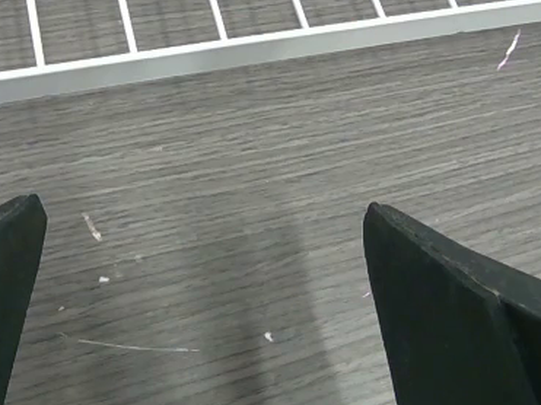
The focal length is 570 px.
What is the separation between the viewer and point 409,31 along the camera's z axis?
17.4 centimetres

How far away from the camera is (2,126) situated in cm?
18.5

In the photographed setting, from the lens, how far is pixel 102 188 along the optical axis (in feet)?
0.62

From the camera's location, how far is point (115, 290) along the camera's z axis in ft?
0.59

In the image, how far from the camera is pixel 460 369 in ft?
0.33

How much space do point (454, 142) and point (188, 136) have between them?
4.05 inches

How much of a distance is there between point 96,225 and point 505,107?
0.17 meters

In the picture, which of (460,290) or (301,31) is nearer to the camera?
(460,290)

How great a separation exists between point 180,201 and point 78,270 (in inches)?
1.58

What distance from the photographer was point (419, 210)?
8.42 inches

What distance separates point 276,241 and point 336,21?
0.10 meters

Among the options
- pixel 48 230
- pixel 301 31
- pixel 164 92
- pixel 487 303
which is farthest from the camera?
pixel 164 92

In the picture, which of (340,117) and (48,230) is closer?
(48,230)

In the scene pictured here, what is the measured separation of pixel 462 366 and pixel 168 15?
16.6 centimetres

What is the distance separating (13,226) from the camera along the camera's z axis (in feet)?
0.41

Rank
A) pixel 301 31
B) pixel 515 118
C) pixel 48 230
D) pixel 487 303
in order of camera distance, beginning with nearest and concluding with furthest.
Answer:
pixel 487 303
pixel 301 31
pixel 48 230
pixel 515 118

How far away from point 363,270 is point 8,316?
12.0 centimetres

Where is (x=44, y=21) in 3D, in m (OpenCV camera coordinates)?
(-0.084, -0.067, 0.199)

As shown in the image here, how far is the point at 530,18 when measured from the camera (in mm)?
193

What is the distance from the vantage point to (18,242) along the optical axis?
12.6 centimetres

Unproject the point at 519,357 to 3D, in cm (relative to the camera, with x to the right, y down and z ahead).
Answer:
(3.3, 2.1, 8.2)

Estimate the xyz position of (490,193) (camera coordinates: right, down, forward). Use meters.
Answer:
(0.082, -0.004, 0.224)

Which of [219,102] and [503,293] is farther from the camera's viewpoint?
[219,102]
